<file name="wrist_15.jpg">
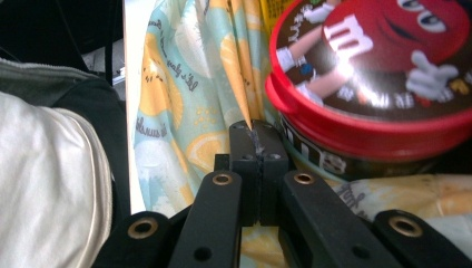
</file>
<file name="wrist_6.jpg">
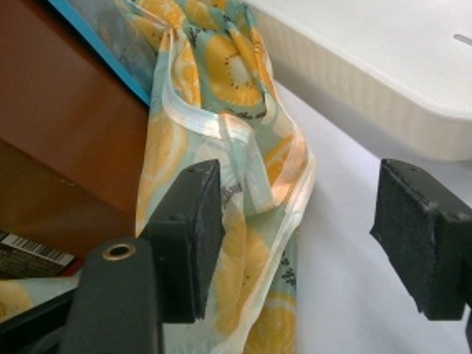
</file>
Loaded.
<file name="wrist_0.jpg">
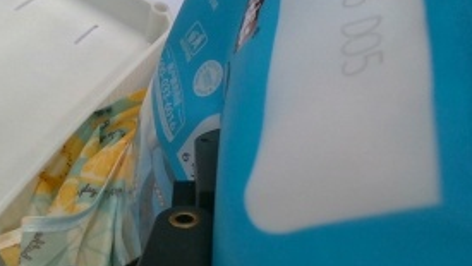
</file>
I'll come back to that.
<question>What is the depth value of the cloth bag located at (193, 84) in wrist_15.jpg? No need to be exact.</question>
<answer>11 cm</answer>
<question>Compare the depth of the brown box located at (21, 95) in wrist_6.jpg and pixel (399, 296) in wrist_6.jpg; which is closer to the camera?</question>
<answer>the brown box located at (21, 95) in wrist_6.jpg</answer>
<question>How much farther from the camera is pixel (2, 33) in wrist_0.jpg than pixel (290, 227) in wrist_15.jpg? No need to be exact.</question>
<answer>23 cm</answer>
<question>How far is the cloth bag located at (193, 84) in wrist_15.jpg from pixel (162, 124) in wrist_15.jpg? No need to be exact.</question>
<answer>3 cm</answer>
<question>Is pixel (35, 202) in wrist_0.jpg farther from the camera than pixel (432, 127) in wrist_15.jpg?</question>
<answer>yes</answer>
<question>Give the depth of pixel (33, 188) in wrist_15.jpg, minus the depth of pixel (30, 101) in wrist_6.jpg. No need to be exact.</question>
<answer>6 cm</answer>
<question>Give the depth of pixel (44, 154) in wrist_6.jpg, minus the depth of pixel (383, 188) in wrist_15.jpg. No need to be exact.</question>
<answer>3 cm</answer>
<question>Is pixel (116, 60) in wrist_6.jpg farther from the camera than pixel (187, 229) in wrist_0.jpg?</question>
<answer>yes</answer>
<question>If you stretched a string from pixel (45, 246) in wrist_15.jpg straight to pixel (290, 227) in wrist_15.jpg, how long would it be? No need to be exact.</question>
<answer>17 cm</answer>
